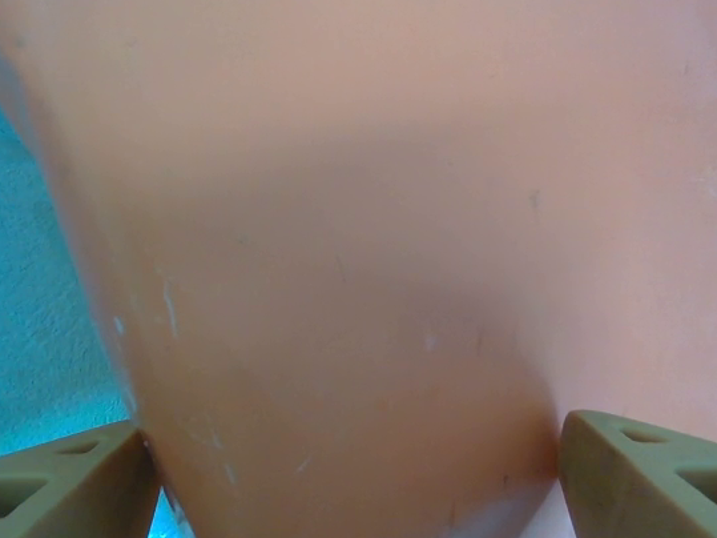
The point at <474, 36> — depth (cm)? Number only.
10.5
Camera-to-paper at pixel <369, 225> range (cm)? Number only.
9.3
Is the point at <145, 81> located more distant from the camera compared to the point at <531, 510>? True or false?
False
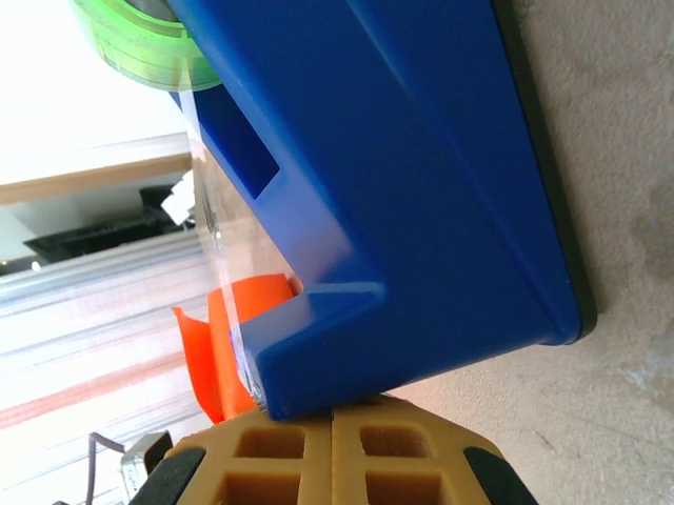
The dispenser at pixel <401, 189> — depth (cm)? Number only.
7.2
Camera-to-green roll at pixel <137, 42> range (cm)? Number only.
7.8
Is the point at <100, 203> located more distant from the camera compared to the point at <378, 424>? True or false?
True
